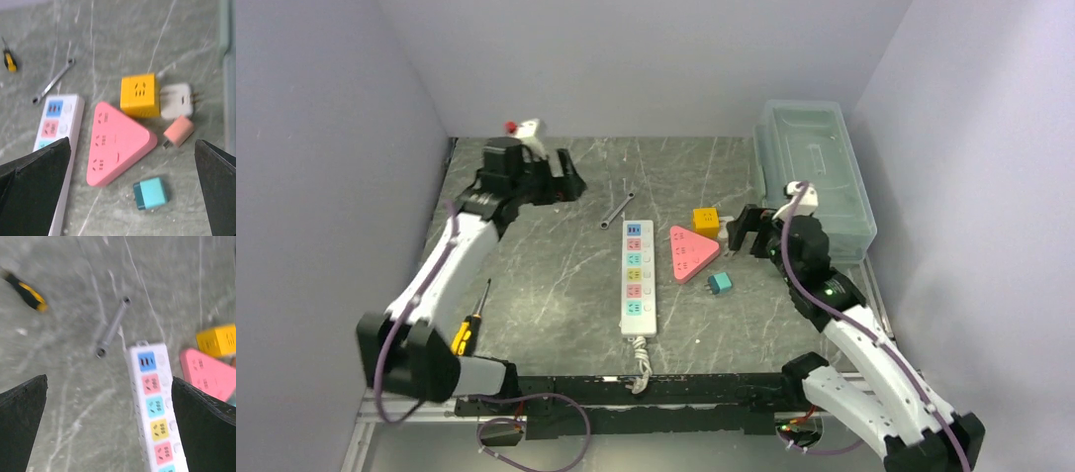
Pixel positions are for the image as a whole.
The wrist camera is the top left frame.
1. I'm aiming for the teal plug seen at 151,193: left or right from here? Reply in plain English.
In the photo, the teal plug seen at 151,193 is found to the right of the gripper.
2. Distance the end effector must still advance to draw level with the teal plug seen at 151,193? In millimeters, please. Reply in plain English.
The along-axis distance from the fingertips to the teal plug seen at 151,193 works out to 38 millimeters.
